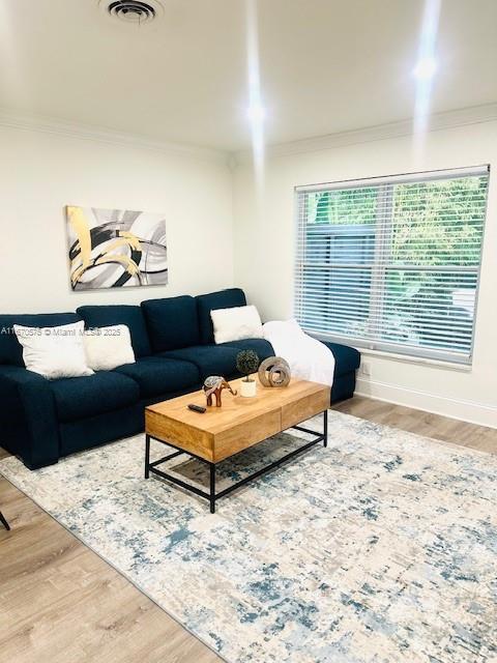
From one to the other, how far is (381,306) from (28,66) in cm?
334

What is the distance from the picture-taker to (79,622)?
5.82 ft

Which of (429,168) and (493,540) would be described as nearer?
(493,540)

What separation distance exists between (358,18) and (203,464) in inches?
104

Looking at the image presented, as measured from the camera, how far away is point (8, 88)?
301 cm

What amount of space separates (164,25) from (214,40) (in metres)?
0.29

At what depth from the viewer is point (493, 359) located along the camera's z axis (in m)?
3.68

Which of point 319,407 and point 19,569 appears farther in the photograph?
point 319,407

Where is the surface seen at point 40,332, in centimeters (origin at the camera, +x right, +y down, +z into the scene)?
(-155, 0, 337)

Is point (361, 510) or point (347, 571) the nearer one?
point (347, 571)

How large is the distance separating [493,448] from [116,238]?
3.65 m

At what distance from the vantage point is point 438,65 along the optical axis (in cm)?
265

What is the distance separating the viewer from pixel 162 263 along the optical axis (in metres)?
4.68

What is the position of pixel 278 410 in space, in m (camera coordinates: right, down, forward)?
(0.19, 0.50, 2.85)

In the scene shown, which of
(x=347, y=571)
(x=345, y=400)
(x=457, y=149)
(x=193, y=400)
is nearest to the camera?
(x=347, y=571)

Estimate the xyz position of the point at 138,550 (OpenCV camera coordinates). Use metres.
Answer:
(-0.53, 1.06, 2.19)

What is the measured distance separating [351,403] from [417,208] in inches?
73.6

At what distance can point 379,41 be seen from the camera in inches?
92.7

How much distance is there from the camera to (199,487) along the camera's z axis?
8.97 ft

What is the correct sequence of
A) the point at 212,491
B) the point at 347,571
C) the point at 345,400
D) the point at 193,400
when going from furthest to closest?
the point at 345,400
the point at 193,400
the point at 212,491
the point at 347,571

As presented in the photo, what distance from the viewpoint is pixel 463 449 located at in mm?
3334

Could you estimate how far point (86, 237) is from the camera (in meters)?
4.08

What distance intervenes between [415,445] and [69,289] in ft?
10.5
